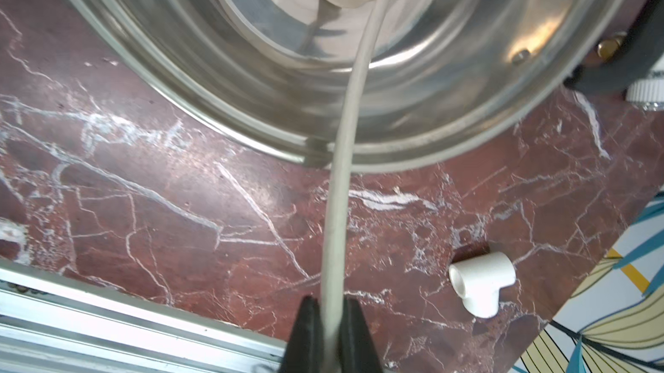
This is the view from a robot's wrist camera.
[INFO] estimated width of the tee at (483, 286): 67 mm
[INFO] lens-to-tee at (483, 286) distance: 312 mm
